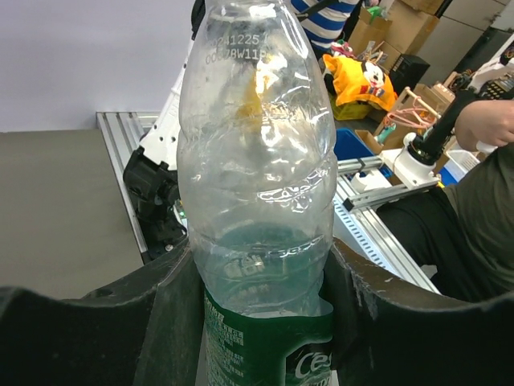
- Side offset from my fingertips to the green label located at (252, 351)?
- The horizontal offset in the image from the tool tip to the green label located at (252, 351) is 0.3 cm to the left.
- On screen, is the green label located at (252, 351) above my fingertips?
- No.
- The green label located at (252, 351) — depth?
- The range from the camera to the green label located at (252, 351) is 10.0 cm.
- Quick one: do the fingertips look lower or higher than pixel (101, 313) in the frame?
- In the frame, the fingertips appear higher than pixel (101, 313).
